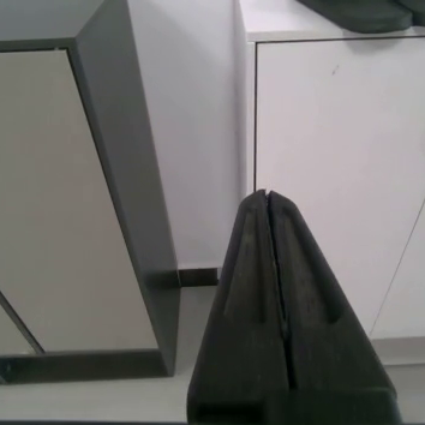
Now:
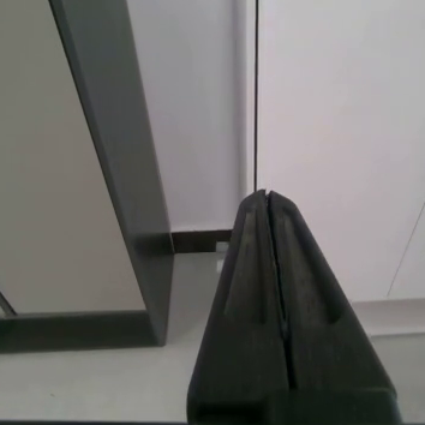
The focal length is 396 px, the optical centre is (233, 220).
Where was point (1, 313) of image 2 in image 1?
[32, 352]
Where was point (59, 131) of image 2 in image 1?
[92, 219]
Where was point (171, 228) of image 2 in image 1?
[178, 266]
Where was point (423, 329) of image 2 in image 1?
[403, 361]
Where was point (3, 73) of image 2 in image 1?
[50, 181]
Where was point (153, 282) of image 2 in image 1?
[164, 323]
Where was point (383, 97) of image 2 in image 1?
[359, 194]
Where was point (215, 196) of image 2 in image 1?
[218, 239]
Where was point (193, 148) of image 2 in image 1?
[199, 200]
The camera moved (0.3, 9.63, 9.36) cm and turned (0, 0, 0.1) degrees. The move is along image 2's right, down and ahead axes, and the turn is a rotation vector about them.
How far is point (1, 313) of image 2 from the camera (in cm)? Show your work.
Same point in image 1: (32, 352)
Lens distortion: small
Corrected for the turn = (32, 352) rotated by (0, 0, -0.1) degrees = (32, 352)
Disparity in y = 352 - 313 = 39 px
Pixels from centre = 352 - 220 = 132 px
Depth = (focal length * move down - pixels from centre * move ahead) / disparity = (396 * 9.63 - 132 * 9.36) / 39 = (3813.48 - 1235.52) / 39 = 2577.96 / 39 = 66.1 cm
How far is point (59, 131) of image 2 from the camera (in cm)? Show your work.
Same point in image 1: (92, 219)
Lens distortion: small
Corrected for the turn = (92, 219) rotated by (0, 0, -0.1) degrees = (92, 219)
Disparity in y = 219 - 131 = 88 px
Pixels from centre = 219 - 220 = -1 px
Depth = (focal length * move down - pixels from centre * move ahead) / disparity = (396 * 9.63 - (-1) * 9.36) / 88 = (3813.48 - (-9.36)) / 88 = 3822.84 / 88 = 43.4 cm
